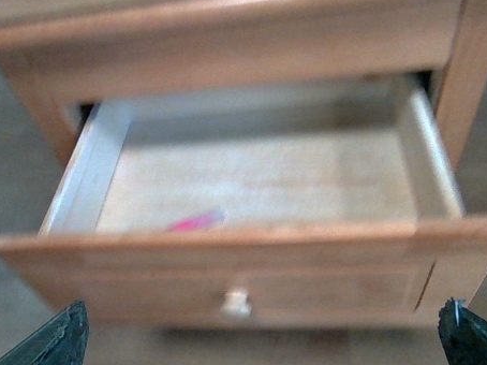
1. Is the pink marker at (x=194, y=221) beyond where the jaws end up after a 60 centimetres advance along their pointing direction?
No
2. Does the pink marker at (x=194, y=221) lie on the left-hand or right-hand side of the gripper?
Left
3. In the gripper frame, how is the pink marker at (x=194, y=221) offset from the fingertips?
3.5 centimetres to the left, then 16.2 centimetres down, then 31.2 centimetres forward
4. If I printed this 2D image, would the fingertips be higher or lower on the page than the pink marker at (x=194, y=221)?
Lower
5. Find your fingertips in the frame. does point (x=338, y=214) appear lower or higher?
Higher
